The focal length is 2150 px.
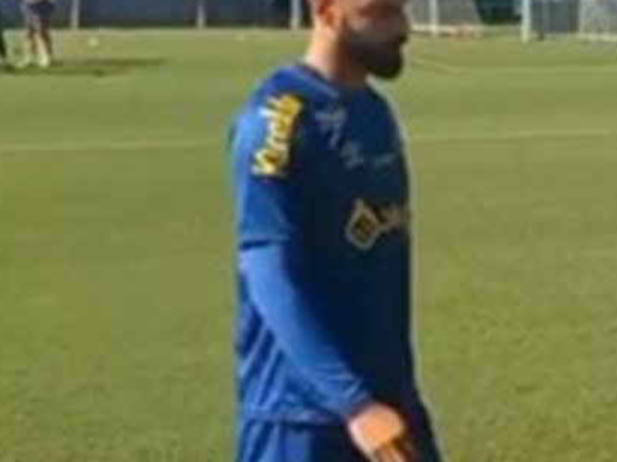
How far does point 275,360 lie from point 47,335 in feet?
18.2

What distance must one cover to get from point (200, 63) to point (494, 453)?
2884 cm

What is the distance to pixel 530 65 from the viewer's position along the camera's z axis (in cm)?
3492

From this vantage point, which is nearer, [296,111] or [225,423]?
[296,111]

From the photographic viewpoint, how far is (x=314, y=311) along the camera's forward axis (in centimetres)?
409

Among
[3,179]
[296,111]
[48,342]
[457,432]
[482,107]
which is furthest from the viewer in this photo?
[482,107]

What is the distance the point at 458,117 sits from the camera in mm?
22827

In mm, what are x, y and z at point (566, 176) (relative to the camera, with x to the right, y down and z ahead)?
(1971, -418, 16362)

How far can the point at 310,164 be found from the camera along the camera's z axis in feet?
13.2

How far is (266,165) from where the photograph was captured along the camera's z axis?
4034mm

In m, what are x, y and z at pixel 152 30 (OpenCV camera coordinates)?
(-4.24, -5.45, 58.84)

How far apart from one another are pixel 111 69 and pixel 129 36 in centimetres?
1869

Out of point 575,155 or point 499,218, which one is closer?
point 499,218

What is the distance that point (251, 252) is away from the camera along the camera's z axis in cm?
412

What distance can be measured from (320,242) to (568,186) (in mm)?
11641

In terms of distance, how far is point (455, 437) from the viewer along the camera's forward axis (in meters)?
7.50

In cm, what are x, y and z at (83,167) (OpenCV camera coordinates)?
(-177, -50, 1713)

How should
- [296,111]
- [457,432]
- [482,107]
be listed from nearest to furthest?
[296,111] < [457,432] < [482,107]

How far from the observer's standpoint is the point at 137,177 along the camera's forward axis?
1629 centimetres

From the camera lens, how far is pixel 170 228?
521 inches

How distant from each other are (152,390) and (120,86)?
67.4ft

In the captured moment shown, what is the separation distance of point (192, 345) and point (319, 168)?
17.5 ft
